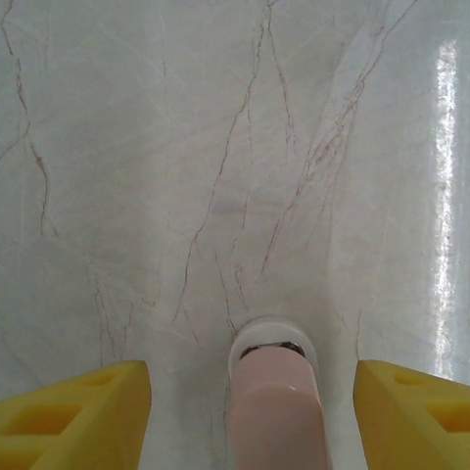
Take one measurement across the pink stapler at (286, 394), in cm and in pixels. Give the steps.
Physical span: about 1.9 cm
Edges: (228, 402), (319, 391)
Span in pixels = sqrt((319 - 228)^2 + (402 - 391)^2) = 92 px
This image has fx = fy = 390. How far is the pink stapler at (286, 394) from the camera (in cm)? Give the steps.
Distance from the camera = focal length * physical span / span in pixels = 390 * 1.9 / 92 = 8.1 cm
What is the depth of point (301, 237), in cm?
12.3
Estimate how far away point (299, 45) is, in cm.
12.0
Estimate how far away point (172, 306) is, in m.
0.126
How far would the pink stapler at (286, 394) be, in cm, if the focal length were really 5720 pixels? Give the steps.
Distance from the camera = focal length * physical span / span in pixels = 5720 * 1.9 / 92 = 118.1 cm
